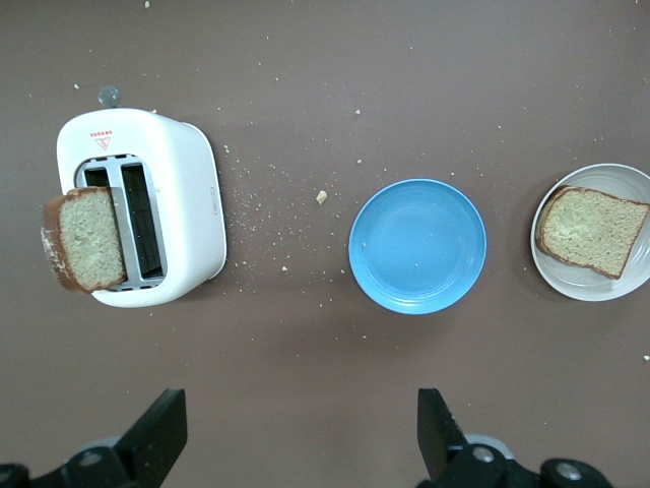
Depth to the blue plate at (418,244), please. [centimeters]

58

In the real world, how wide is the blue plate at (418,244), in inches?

8

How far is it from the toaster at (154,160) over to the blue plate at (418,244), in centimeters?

37

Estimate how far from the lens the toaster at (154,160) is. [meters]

0.42

